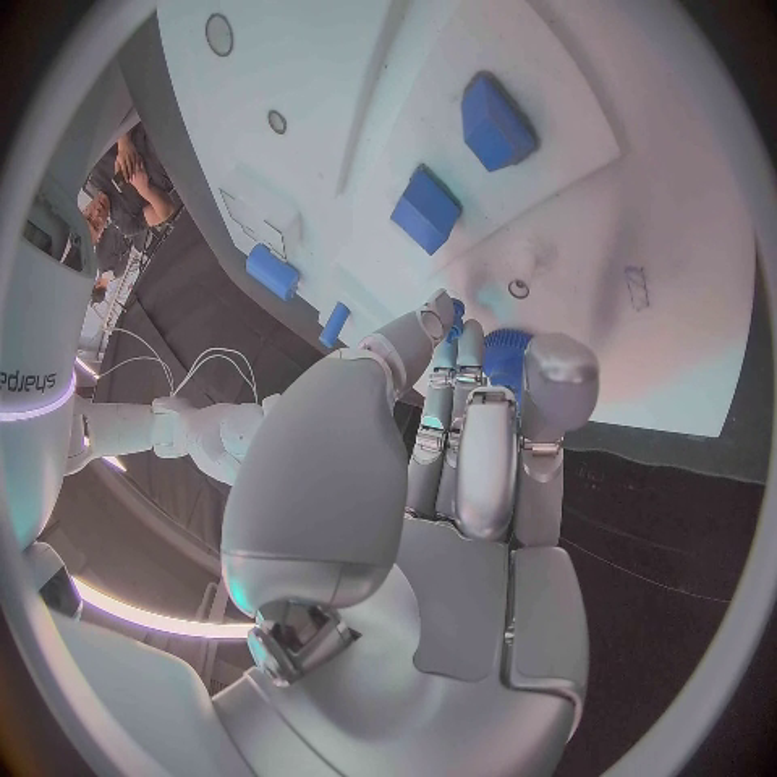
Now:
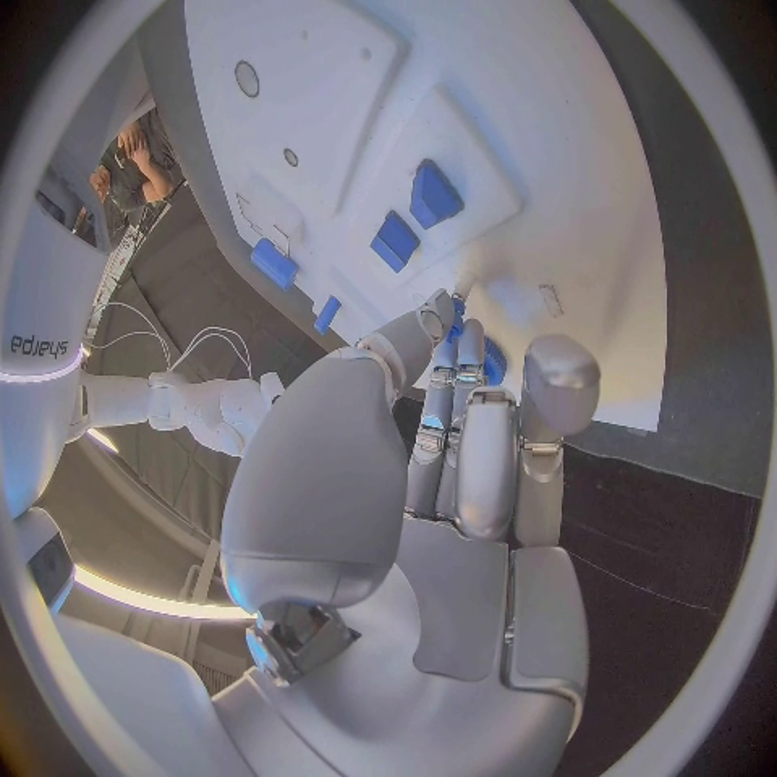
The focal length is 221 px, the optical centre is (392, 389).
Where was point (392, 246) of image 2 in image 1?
[425, 214]
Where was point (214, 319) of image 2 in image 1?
[220, 339]
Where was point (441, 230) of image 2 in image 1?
[498, 186]
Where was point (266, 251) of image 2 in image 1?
[261, 258]
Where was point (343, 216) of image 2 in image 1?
[349, 192]
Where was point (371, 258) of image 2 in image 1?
[389, 242]
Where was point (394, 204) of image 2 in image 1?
[424, 155]
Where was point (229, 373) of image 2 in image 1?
[238, 393]
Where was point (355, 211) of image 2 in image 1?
[364, 181]
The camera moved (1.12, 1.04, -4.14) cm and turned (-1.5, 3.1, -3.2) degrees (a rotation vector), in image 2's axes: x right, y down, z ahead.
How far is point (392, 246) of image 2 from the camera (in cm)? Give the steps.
Same point in image 1: (425, 214)
Lens distortion: too large to triangulate
Estimated depth ≈ 10.8 cm
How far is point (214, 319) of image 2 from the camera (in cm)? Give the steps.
Same point in image 1: (220, 339)
Lens distortion: too large to triangulate
Estimated depth ≈ 99.0 cm
